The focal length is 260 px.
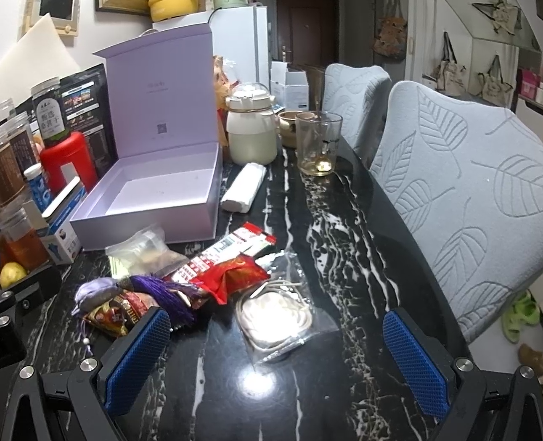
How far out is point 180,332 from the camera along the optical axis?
230mm

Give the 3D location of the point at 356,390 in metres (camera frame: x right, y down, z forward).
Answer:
(0.072, 0.144, 0.177)

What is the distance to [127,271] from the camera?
27.6cm

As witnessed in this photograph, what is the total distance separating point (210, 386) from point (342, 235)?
0.817 feet

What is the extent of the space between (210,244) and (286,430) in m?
0.244

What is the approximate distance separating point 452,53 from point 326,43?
2.289 m

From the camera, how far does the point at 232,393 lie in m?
0.181

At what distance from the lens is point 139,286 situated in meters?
0.220

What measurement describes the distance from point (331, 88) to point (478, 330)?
0.889 metres

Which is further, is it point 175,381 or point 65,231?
point 65,231

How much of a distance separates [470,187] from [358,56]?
3409mm

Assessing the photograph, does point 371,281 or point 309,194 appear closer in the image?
point 371,281

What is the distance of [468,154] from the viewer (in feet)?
0.997

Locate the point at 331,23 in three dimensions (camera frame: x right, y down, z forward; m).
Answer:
(0.856, -2.913, 2.919)

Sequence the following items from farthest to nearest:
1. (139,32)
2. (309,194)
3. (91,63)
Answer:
(139,32), (91,63), (309,194)

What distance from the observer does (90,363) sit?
0.198 feet

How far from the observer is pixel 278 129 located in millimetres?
568

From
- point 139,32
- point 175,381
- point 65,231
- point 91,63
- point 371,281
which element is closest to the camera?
point 175,381

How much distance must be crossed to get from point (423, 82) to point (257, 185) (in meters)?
1.872

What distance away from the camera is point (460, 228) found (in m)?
0.295

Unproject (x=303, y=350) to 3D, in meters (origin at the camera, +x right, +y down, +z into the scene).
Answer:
(0.029, 0.118, 0.213)

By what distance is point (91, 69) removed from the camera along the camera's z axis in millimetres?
377
